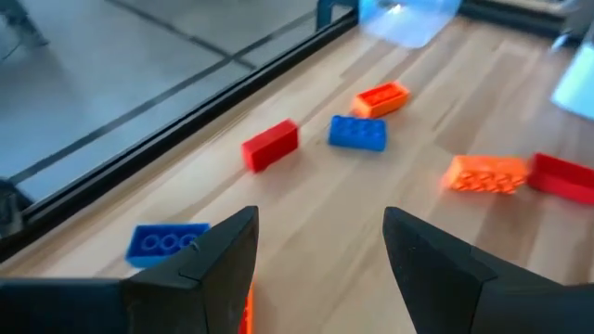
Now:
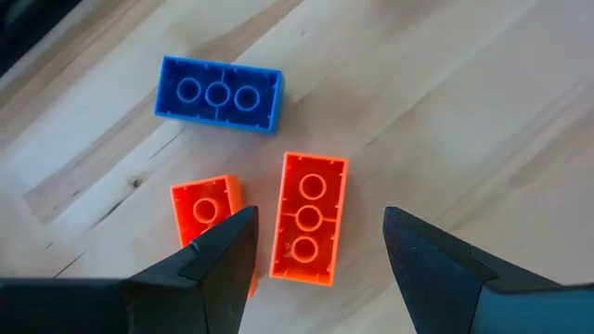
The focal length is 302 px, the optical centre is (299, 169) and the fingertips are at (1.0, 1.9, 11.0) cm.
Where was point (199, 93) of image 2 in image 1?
[156, 243]
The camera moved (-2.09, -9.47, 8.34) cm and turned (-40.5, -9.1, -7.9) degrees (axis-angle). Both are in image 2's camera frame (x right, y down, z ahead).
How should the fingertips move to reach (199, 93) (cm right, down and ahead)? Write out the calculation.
Same point in image 1: (156, 243)
Lens distortion: small
With the camera's turn undone = (156, 243) rotated by (40.5, 9.1, 7.9) degrees = (207, 0)
Disparity in y = 0 - 93 = -93 px
Pixels from centre = 0 - 169 = -169 px
Depth = (focal length · move down - pixels from centre · move ahead) / disparity = (302 · (-9.47) - (-169) · 8.34) / (-93) = (-2859.94 - (-1409.46)) / (-93) = -1450.48 / (-93) = 15.6 cm
Right of the camera = (x - centre x) · depth / focal length = (199 - 299) · 15.6 / 302 = -5.2 cm
Down from the camera = (y - centre y) · depth / focal length = (93 - 169) · 15.6 / 302 = -3.9 cm
Offset = (right, down, depth) - fingertips = (-5.2, -3.9, 15.6) - (1.0, 1.9, 11.0) = (-6.2, -5.8, 4.6) cm
Between the fingers? no
